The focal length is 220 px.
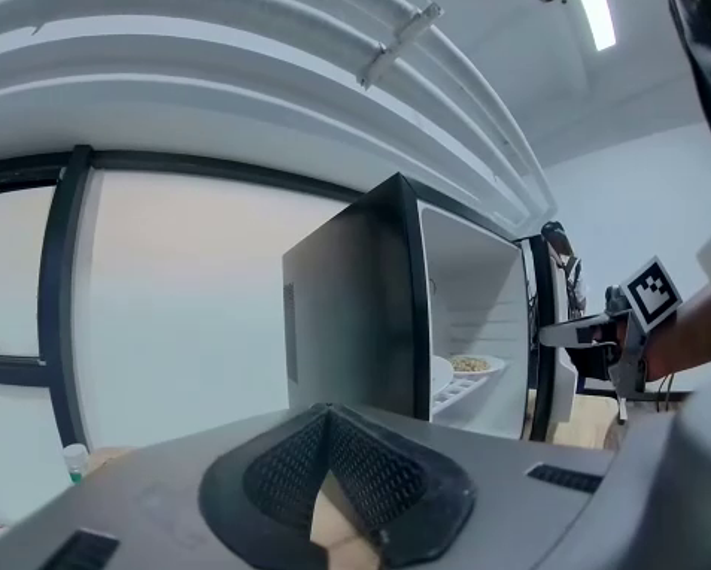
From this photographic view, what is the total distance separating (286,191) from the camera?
1.044 m

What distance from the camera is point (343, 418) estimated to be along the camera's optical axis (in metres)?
0.092

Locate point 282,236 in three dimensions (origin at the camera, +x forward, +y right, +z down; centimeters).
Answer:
(99.9, -33.5, -22.9)

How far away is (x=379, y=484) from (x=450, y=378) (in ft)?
0.942

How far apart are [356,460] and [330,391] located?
23.8cm

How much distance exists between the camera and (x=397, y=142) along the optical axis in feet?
3.732

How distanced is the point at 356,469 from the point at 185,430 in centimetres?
97.9

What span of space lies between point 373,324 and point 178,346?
82.8 centimetres

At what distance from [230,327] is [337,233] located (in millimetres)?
733

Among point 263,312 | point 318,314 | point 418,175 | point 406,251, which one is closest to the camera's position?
point 406,251

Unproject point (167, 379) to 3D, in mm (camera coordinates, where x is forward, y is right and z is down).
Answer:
(627, -691, 355)

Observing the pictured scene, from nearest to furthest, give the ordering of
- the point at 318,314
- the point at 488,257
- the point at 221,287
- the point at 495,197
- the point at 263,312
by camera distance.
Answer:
the point at 318,314 < the point at 488,257 < the point at 221,287 < the point at 263,312 < the point at 495,197

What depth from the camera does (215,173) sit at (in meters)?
0.821

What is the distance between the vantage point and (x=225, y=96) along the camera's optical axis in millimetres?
595

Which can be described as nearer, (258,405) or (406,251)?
(406,251)

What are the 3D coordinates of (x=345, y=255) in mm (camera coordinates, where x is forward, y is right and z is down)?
(279, -13, -36)

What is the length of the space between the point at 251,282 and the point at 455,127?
1293mm

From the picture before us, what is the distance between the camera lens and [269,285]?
92.8 cm

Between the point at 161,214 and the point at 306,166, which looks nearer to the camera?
the point at 161,214

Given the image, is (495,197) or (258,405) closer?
(258,405)

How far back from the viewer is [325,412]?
97mm

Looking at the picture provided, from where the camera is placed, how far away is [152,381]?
59.2 centimetres

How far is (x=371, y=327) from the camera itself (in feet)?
0.779
